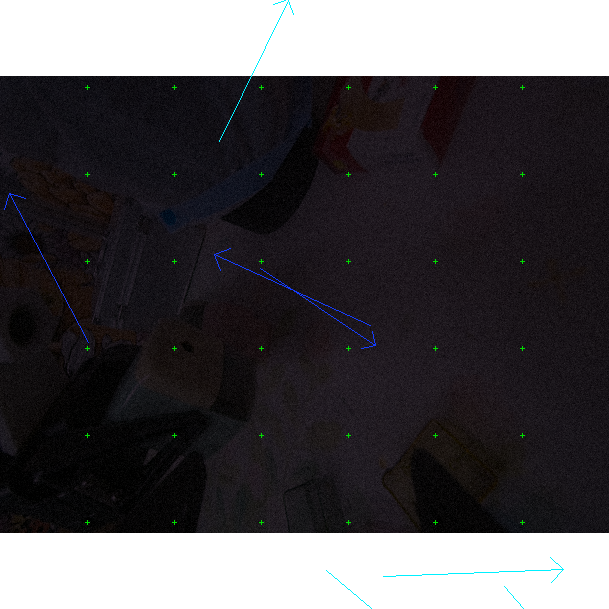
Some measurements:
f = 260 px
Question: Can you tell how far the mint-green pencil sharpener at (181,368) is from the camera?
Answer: 152 millimeters.

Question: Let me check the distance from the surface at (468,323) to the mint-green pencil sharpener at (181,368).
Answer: 199 millimeters.

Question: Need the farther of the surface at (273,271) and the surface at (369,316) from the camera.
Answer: The surface at (273,271).

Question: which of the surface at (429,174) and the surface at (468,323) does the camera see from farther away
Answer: The surface at (429,174).

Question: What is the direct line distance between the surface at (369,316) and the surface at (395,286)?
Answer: 36 millimeters.

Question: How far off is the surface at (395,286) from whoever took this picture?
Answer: 236 millimeters.

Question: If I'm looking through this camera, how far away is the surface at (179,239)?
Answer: 578 millimeters.

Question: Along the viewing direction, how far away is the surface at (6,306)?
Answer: 134 millimeters.

